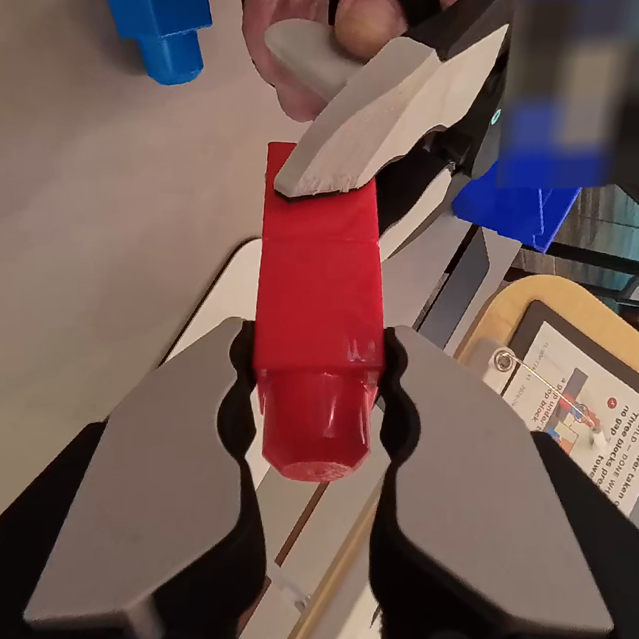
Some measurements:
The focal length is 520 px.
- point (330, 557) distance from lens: 0.620 metres.
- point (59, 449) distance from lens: 0.286 metres.
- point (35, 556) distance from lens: 0.067 metres.
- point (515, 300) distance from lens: 0.301 metres.
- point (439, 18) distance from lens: 0.153 metres.
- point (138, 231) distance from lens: 0.285 metres.
